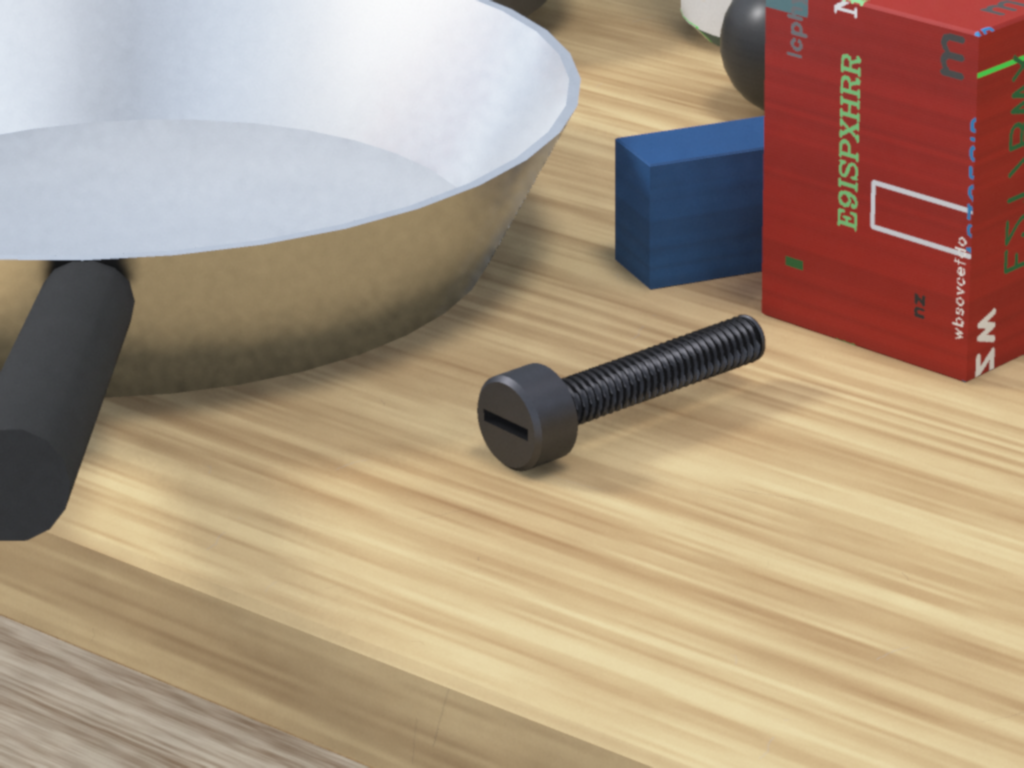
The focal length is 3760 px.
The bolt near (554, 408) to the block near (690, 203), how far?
4.8 in

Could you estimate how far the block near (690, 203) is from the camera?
37.5 in

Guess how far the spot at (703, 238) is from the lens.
37.8 in

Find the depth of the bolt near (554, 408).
33.5 in

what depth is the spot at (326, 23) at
41.9 in

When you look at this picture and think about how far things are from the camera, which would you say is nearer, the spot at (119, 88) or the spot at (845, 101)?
the spot at (845, 101)

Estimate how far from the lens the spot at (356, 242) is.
34.8 in

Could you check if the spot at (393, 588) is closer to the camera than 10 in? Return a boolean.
false

